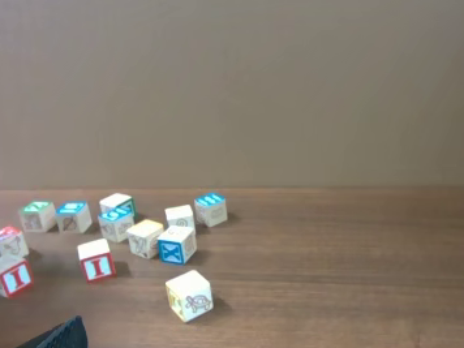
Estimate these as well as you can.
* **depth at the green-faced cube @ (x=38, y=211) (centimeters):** 52.9
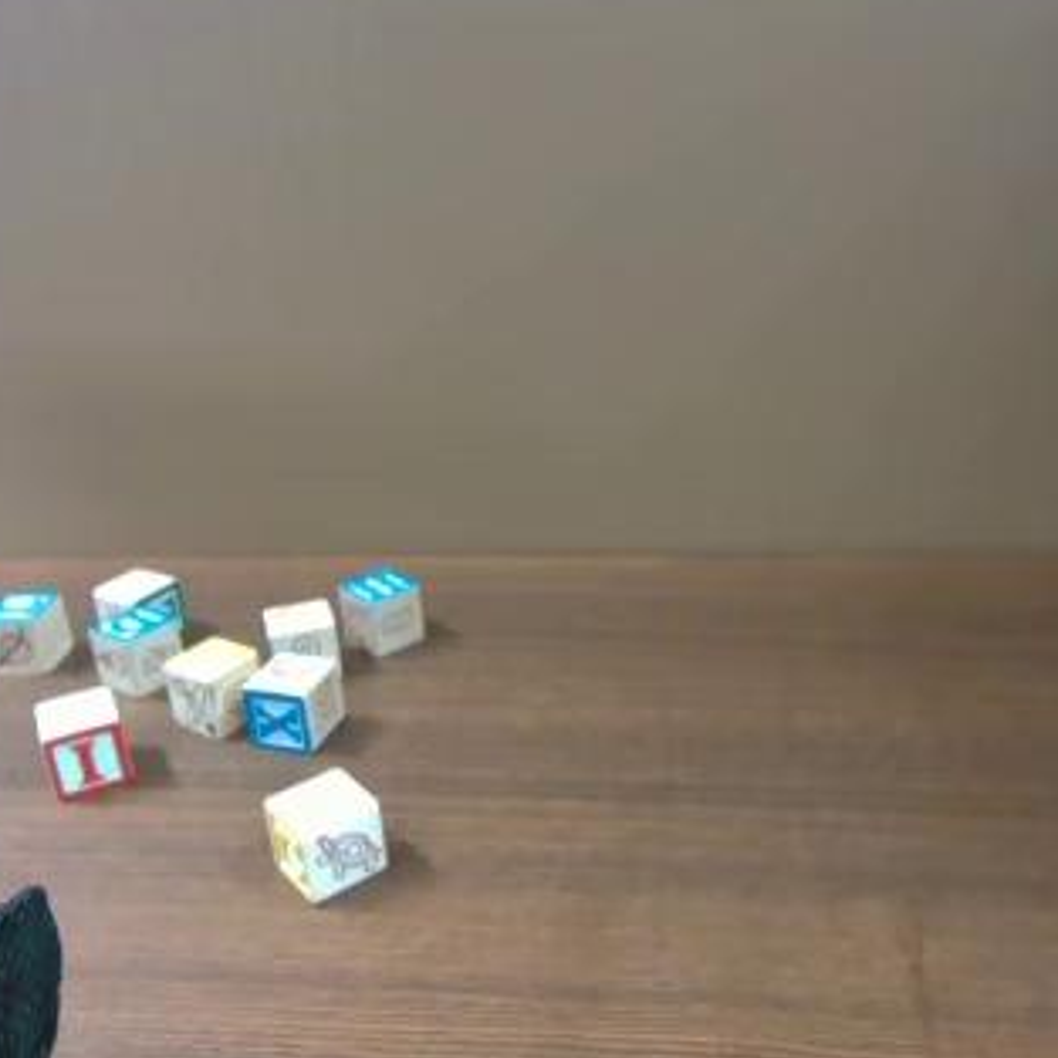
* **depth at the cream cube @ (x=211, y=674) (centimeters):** 46.8
